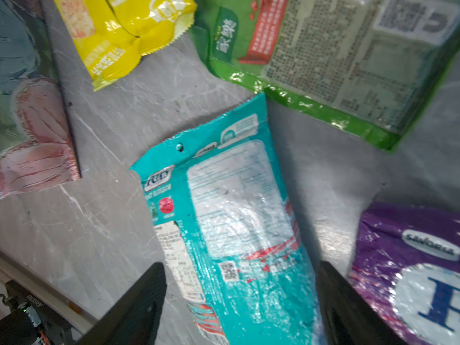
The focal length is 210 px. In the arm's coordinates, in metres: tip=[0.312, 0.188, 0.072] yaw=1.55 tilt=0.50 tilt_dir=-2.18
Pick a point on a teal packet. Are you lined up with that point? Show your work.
Teal packet: at (233, 199)
Where the gripper would land: (262, 240)
Gap right in the image ≈ -0.019 m
Gap up in the image ≈ 0.021 m
Image right, in the arm's axes = (cos(yaw), sin(yaw)) = (cos(1.55), sin(1.55)) = (0.021, 1.000)
Image up, in the arm's axes = (-sin(yaw), cos(yaw)) = (-1.000, 0.021)
Move = gap right × image right + gap up × image up = -0.019 × (0.021, 1.000) + 0.021 × (-1.000, 0.021) = (-0.021, -0.019) m
Goal = tip + move = (0.312, 0.188) + (-0.021, -0.019) = (0.291, 0.169) m
Length of the move = √((-0.021)² + (-0.019)²) = 0.028 m
Lined up (within 0.02 m)? 0.028 ≥ 0.02, so no
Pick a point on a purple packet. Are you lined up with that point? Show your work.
Purple packet: at (432, 263)
Where the gripper would land: (262, 240)
Gap right in the image ≈ 0.083 m
Gap up in the image ≈ 0.000 m
Image right, in the arm's axes = (cos(yaw), sin(yaw)) = (cos(1.55), sin(1.55)) = (0.021, 1.000)
Image up, in the arm's axes = (-sin(yaw), cos(yaw)) = (-1.000, 0.021)
Move = gap right × image right + gap up × image up = 0.083 × (0.021, 1.000) + 0.000 × (-1.000, 0.021) = (0.002, 0.083) m
Goal = tip + move = (0.312, 0.188) + (0.002, 0.083) = (0.314, 0.271) m
Length of the move = √(0.002² + 0.083²) = 0.083 m
Lined up (within 0.02 m)? 0.083 ≥ 0.02, so no
